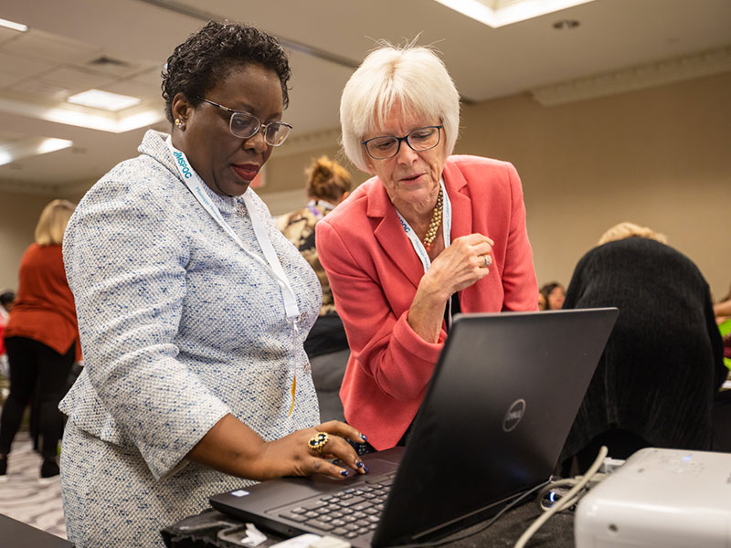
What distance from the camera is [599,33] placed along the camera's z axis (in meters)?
5.20

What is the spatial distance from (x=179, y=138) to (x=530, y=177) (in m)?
6.08

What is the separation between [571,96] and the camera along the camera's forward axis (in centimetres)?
643

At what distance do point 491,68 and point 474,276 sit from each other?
17.3 ft

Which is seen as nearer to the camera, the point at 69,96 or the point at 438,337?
the point at 438,337

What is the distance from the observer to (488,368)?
2.09 ft

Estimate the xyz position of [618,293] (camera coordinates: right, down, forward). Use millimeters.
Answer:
(680, 53, 1896)

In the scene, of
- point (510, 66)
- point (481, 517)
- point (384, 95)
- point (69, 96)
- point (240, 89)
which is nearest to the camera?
point (481, 517)

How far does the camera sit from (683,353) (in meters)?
1.85

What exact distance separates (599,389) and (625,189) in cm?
469

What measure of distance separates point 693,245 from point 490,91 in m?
2.33

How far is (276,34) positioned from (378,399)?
181 inches

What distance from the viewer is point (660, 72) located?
595cm

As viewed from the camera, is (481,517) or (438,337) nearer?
(481,517)

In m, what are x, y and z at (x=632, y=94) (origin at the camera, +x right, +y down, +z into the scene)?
(2.33, -1.56, 6.13)

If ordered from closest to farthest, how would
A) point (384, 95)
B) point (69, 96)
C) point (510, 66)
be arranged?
point (384, 95), point (510, 66), point (69, 96)

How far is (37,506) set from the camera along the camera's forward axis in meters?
3.54

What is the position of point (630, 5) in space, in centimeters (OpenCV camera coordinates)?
(177, -179, 470)

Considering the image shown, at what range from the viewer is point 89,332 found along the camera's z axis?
2.71ft

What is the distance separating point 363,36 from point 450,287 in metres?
4.50

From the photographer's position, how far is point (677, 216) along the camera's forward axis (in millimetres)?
5938

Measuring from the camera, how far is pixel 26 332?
3.91m
